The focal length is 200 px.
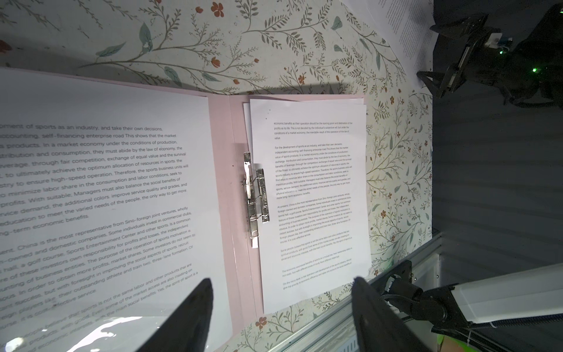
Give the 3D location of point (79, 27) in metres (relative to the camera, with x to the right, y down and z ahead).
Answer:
(-0.186, -0.127, 0.181)

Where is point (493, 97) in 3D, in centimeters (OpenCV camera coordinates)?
(55.2, -19.2, 51.4)

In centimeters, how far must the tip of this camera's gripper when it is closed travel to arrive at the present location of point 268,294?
25.1

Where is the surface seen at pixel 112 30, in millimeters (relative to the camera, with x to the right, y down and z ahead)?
(-166, -134, 194)

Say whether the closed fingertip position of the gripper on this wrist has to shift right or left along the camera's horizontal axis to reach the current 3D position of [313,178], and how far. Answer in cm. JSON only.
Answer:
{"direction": "right", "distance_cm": 5.6}

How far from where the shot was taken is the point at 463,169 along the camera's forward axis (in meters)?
0.584

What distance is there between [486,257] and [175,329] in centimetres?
82.2

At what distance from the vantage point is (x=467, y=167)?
1.888 ft

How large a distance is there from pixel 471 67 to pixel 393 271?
1.485 ft

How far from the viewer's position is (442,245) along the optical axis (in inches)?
25.88

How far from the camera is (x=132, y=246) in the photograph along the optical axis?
8.43 inches

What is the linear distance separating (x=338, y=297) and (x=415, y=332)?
1.312 ft

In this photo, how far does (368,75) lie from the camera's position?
1.345ft

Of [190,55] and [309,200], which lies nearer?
[190,55]

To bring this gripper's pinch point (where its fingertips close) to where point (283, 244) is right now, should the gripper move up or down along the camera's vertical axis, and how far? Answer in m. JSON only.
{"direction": "down", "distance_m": 0.053}

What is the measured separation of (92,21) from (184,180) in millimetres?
162

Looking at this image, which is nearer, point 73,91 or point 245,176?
point 73,91

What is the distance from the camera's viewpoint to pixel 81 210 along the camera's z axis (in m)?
0.191

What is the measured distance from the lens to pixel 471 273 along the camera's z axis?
0.604 meters

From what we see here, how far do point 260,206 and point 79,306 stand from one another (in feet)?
0.690

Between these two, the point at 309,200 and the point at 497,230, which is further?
the point at 497,230

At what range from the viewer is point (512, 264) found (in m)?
0.526

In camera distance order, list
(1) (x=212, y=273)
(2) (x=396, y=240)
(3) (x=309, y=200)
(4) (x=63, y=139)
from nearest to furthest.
(4) (x=63, y=139) → (1) (x=212, y=273) → (3) (x=309, y=200) → (2) (x=396, y=240)

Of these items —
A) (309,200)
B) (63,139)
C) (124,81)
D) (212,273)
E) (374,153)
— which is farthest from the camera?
(374,153)

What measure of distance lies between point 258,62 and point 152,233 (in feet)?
0.807

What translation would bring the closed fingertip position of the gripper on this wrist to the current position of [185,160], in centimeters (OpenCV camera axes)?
(-11.4, -6.8, 14.2)

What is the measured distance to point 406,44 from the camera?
1.566ft
